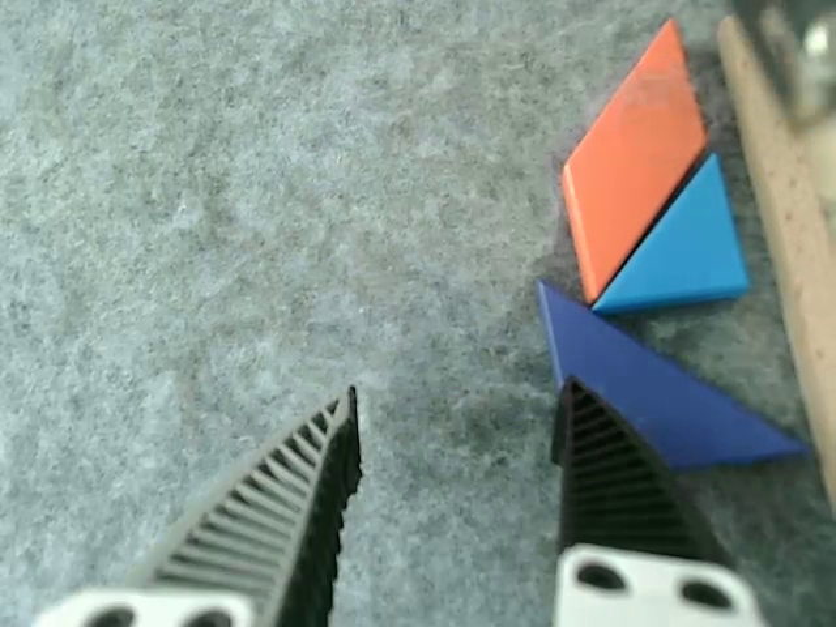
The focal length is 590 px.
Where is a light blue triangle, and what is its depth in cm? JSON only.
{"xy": [686, 261], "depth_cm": 13.6}
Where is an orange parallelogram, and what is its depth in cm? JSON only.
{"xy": [625, 169], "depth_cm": 14.5}
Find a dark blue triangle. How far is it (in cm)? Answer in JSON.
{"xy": [695, 425], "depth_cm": 12.7}
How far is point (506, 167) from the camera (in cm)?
16.0
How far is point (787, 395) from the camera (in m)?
0.133
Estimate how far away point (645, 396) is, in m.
0.131
